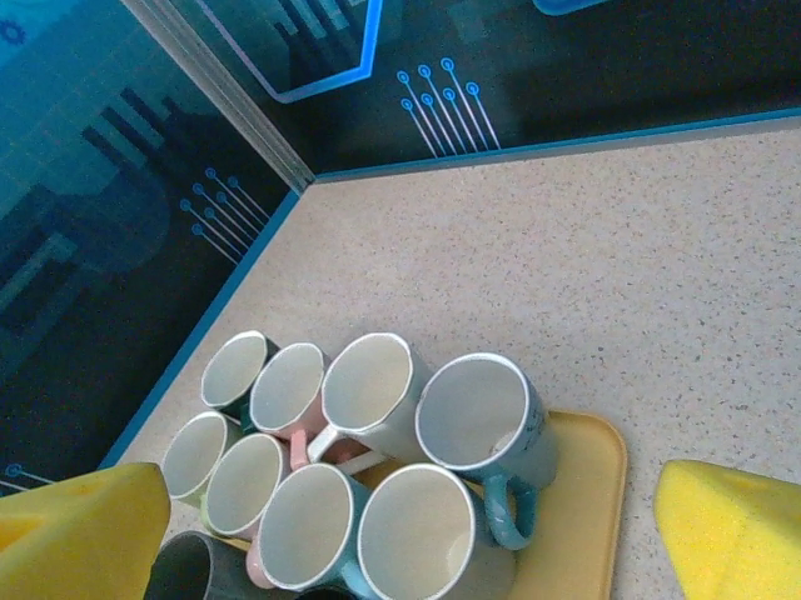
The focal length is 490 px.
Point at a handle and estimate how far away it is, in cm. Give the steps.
Location: (329, 436)
Endpoints: (308, 457), (336, 430)
Apparent size = sqrt((336 - 308)^2 + (457 - 430)^2) = 39 px
True size: about 3.1 cm
Depth = focal length * true size / apparent size = 490 * 3.1 / 39 = 38.9 cm
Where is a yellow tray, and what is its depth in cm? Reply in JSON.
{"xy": [568, 561], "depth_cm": 33.0}
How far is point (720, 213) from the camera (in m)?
0.430
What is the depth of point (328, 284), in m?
0.683
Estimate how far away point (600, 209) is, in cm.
50.6
